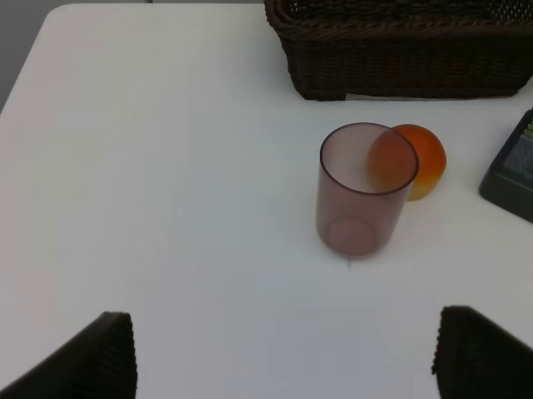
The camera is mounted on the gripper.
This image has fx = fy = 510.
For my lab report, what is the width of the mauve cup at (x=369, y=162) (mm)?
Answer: 64 millimetres.
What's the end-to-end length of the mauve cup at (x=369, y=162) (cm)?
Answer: 10.6 centimetres.
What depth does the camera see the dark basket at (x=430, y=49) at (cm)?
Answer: 46.1 centimetres.
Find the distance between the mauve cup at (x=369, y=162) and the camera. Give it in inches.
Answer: 16.0 inches.
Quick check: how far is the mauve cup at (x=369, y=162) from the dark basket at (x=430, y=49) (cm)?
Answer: 13.6 centimetres.
